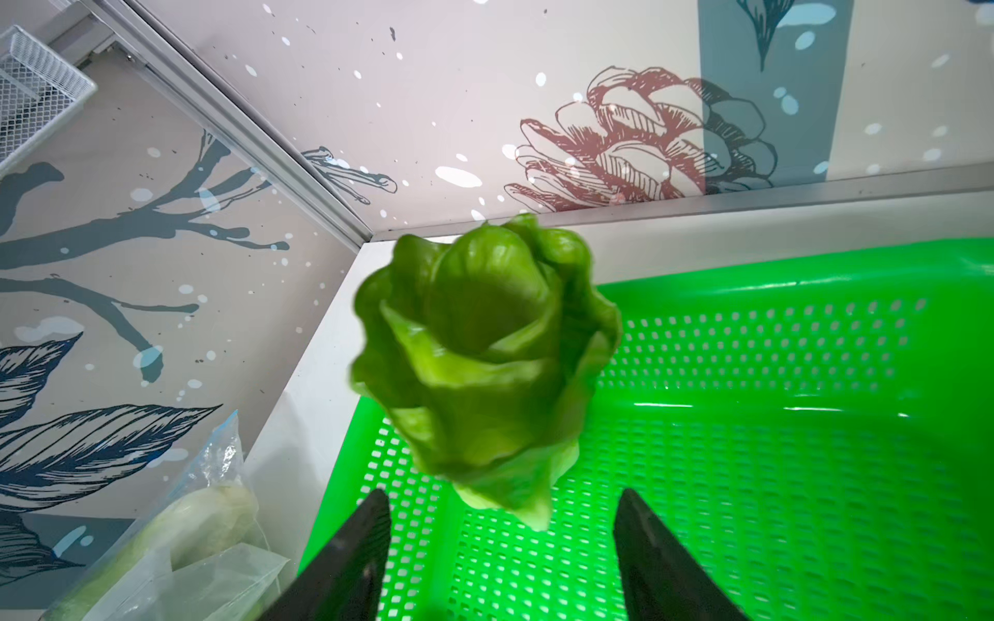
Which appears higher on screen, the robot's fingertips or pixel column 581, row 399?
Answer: pixel column 581, row 399
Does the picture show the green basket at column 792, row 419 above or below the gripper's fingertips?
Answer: above
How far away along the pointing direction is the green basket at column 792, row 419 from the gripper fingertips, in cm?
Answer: 10 centimeters
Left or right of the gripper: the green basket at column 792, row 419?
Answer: right
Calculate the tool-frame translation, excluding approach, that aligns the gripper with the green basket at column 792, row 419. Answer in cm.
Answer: right by 18 centimeters and down by 6 centimeters
